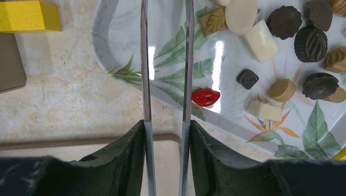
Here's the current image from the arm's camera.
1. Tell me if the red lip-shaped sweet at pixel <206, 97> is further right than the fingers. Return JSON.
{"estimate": true}
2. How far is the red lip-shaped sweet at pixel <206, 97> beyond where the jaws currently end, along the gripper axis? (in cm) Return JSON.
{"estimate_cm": 5}
